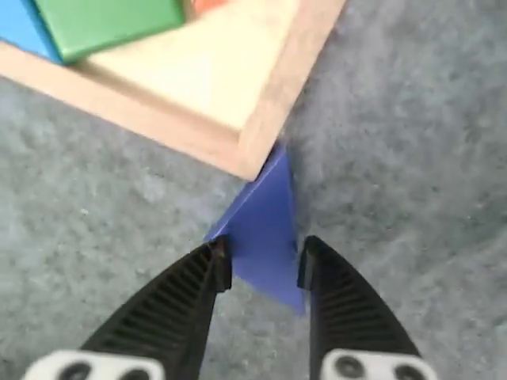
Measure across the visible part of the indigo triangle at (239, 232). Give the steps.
Real size ~ 3.2 cm
Edges: (205, 236), (295, 227)
Size in the image = sqrt((295 - 205)**2 + (236 - 227)**2) = 90 px
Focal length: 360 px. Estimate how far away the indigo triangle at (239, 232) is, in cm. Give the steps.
Depth = focal length * real size / size in the image = 360 * 3.2 / 90 = 12.8 cm
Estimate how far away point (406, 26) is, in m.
0.10
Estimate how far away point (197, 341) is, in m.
0.09
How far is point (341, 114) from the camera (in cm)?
11.2
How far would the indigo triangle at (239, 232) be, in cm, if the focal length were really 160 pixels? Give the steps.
Depth = focal length * real size / size in the image = 160 * 3.2 / 90 = 5.7 cm
